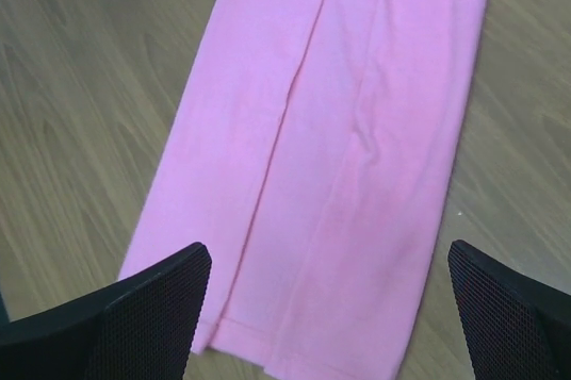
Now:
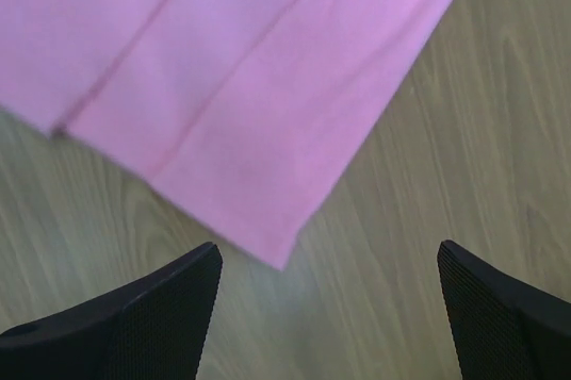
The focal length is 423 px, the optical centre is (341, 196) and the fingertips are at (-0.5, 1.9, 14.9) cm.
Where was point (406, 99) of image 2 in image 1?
[453, 220]
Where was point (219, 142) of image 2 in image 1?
[304, 320]
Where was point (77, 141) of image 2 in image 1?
[220, 352]
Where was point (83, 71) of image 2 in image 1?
[214, 304]
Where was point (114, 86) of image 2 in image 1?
[233, 306]
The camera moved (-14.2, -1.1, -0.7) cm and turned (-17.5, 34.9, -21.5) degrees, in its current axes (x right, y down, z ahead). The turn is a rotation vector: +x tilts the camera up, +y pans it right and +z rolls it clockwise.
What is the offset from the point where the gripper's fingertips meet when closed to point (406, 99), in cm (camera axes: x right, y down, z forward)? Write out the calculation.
Match in image 1: (453, 220)
Lens distortion: small
Without the rotation = (453, 220) rotated by (17.5, -34.9, 21.5) degrees = (199, 77)
Disparity in x = 199 - 406 = -207 px
Pixels from centre = 199 - 341 = -142 px
Depth = (focal length · move right - pixels from centre · move ahead) / disparity = (423 · (-14.2) - (-142) · (-0.7)) / (-207) = (-6006.6 - 99.4) / (-207) = -6106 / (-207) = 29.5 cm
Right of the camera = (x - centre x) · depth / focal length = (406 - 341) · 29.5 / 423 = 4.5 cm
Down from the camera = (y - centre y) · depth / focal length = (99 - 196) · 29.5 / 423 = -6.8 cm
Offset = (right, down, depth) - fingertips = (4.5, -6.8, 29.5) - (-0.5, 1.9, 14.9) = (5.0, -8.7, 14.6) cm
Between the fingers? no
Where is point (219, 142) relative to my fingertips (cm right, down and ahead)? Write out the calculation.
Match in image 1: (304, 320)
Lens distortion: small
Without the rotation = (304, 320) rotated by (17.5, -34.9, 21.5) degrees = (-33, 117)
Disparity in x = -33 - 219 = -252 px
Pixels from centre = -33 - 341 = -374 px
Depth = (focal length · move right - pixels from centre · move ahead) / disparity = (423 · (-14.2) - (-374) · (-0.7)) / (-252) = (-6006.6 - 261.8) / (-252) = -6268.4 / (-252) = 24.9 cm
Right of the camera = (x - centre x) · depth / focal length = (219 - 341) · 24.9 / 423 = -7.2 cm
Down from the camera = (y - centre y) · depth / focal length = (142 - 196) · 24.9 / 423 = -3.2 cm
Offset = (right, down, depth) - fingertips = (-7.2, -3.2, 24.9) - (-0.5, 1.9, 14.9) = (-6.7, -5.1, 10.0) cm
Between the fingers? no
